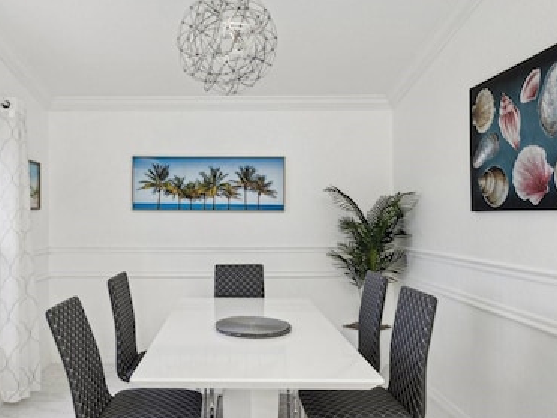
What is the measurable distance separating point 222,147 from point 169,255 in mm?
1100

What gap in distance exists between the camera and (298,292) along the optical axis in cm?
473

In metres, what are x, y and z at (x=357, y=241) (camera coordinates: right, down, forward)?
(0.64, 0.27, 4.37)

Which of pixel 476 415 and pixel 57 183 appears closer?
pixel 476 415

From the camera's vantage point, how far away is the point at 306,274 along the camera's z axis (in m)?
4.74

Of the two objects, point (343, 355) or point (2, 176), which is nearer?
point (343, 355)

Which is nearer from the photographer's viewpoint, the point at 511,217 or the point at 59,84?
the point at 511,217

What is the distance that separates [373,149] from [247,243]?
4.73 feet

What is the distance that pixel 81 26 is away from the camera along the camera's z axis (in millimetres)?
3292

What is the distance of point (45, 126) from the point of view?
4392 mm

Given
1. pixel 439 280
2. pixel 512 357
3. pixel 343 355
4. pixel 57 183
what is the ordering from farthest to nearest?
pixel 57 183, pixel 439 280, pixel 512 357, pixel 343 355

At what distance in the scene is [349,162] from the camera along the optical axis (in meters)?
4.79

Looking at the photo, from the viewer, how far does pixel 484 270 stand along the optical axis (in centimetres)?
309

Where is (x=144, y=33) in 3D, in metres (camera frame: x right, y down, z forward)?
(-0.93, -1.21, 3.45)

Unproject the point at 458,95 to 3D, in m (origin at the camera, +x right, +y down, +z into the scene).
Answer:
(1.13, -0.73, 3.42)

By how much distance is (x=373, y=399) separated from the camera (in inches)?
94.2

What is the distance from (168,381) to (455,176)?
244 centimetres

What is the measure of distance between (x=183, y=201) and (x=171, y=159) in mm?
399

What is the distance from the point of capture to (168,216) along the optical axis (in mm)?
4607

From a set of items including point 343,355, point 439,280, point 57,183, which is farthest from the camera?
point 57,183

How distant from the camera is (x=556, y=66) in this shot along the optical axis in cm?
240

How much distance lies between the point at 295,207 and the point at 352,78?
1.22 m

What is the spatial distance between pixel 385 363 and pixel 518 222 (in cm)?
228
